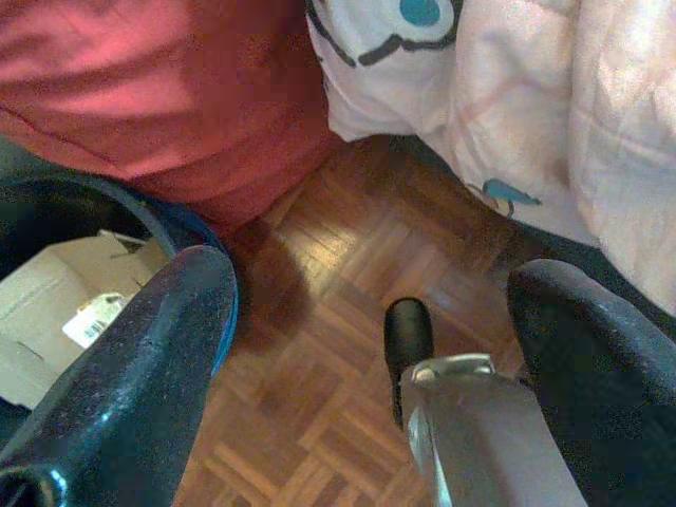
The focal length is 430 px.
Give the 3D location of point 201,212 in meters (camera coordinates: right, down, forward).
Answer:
(-0.164, -0.046, 0.513)

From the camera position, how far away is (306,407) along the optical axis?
0.649m

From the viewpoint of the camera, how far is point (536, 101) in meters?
0.243

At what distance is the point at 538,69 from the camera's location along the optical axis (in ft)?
0.738

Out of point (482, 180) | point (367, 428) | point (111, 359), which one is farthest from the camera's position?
point (367, 428)

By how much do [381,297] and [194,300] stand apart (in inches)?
22.63

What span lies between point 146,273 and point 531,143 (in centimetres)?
41.3

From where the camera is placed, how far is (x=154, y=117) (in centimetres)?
34.4

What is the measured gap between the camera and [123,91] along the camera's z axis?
30.8cm

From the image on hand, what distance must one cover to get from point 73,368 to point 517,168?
303mm

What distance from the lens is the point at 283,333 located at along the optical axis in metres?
0.657

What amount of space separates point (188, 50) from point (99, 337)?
31.7cm

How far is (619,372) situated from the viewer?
0.064 metres

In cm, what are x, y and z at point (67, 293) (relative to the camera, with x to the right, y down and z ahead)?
(-32.4, 5.1, 50.8)

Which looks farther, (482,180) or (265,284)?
(265,284)

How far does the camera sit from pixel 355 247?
0.647m

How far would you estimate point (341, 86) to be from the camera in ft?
1.226

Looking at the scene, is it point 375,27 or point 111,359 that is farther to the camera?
point 375,27

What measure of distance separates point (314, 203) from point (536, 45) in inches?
18.10

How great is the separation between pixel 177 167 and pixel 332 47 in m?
0.187

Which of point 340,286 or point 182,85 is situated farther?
point 340,286

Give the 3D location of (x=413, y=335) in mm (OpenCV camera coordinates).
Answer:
(107, 118, 590)

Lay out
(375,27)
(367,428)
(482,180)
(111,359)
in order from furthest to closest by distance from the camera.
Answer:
1. (367,428)
2. (482,180)
3. (375,27)
4. (111,359)
